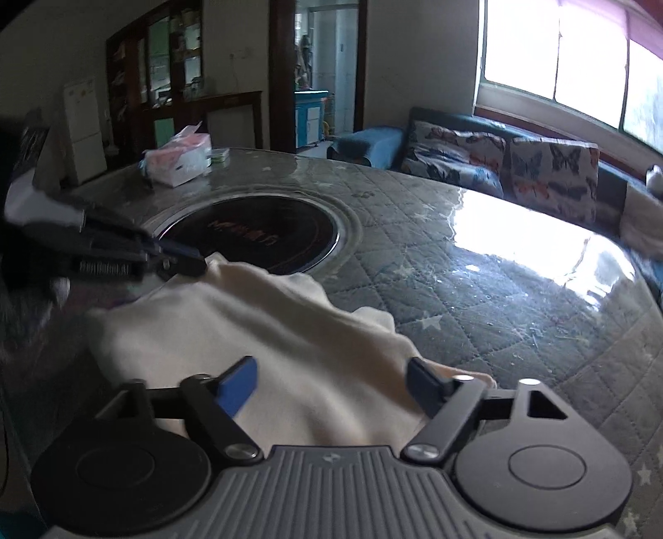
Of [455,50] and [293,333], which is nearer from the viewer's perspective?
[293,333]

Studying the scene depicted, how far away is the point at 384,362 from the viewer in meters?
0.186

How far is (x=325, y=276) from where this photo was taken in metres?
0.297

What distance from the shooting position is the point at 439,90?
65.19 inches

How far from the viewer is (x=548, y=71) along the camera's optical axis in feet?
5.235

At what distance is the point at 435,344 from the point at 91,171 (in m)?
4.587

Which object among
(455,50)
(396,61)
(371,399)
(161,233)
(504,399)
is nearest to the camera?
(504,399)

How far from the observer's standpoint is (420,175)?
5.140ft

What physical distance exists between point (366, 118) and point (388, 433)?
2.278m

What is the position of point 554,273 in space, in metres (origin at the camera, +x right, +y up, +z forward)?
(0.281, 0.020, 0.314)

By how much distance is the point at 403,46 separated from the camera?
157.0 centimetres

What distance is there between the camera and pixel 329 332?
20.6 cm

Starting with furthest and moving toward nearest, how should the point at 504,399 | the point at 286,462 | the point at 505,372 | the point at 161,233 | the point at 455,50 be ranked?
the point at 455,50, the point at 161,233, the point at 505,372, the point at 504,399, the point at 286,462

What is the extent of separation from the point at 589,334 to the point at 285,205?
42.1 cm

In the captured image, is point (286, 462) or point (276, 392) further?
point (276, 392)

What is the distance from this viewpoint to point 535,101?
173.3 cm

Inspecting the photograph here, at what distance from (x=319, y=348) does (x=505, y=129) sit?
1989 millimetres

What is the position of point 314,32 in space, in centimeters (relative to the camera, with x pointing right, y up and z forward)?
(-22.9, 347.8, 310.4)

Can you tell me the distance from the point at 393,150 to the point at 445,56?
2.776ft

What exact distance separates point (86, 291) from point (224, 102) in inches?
95.63

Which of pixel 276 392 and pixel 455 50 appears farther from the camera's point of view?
pixel 455 50

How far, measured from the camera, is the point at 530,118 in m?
1.830

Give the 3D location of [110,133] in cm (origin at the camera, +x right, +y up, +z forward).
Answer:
(-332.2, 233.9, 329.5)
